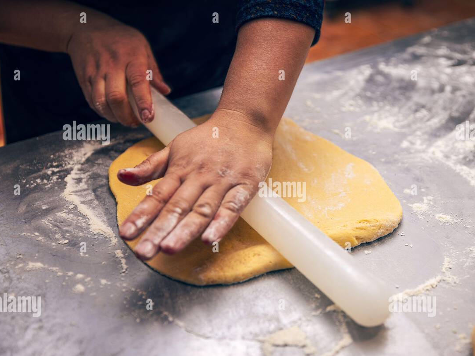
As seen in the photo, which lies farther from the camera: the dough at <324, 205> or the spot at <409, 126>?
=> That would be the spot at <409, 126>.
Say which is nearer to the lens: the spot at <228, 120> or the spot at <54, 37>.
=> The spot at <228, 120> sits closer.
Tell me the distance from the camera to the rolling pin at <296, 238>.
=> Roughly 70.6 cm from the viewpoint.
